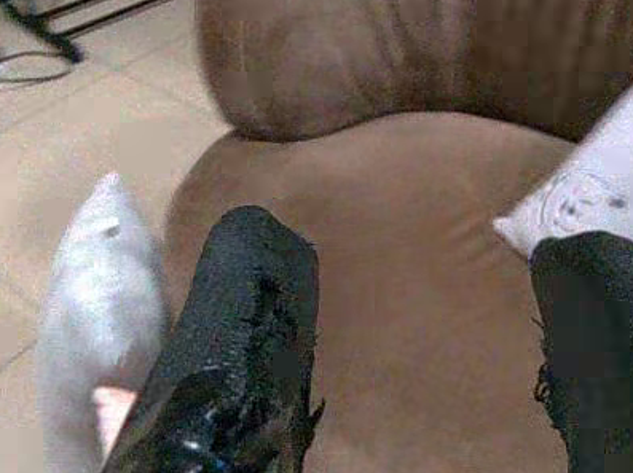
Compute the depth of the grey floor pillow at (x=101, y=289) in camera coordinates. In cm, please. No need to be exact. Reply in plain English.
The z-distance from the camera to the grey floor pillow at (x=101, y=289) is 69 cm.
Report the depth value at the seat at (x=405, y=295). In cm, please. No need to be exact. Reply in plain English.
The camera is separated from the seat at (x=405, y=295) by 61 cm.
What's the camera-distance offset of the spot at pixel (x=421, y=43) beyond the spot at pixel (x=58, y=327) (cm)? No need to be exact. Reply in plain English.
The front-to-back separation from the spot at pixel (x=58, y=327) back to the spot at pixel (x=421, y=43) is 12 cm.
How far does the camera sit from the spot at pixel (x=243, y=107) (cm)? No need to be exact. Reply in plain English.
In camera coordinates, the spot at pixel (x=243, y=107) has a depth of 79 cm.
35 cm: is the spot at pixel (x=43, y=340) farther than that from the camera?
yes
